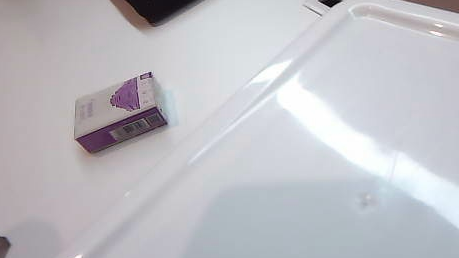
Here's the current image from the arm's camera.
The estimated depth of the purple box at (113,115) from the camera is 15.6 inches.
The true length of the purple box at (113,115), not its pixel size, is 3.1 inches.
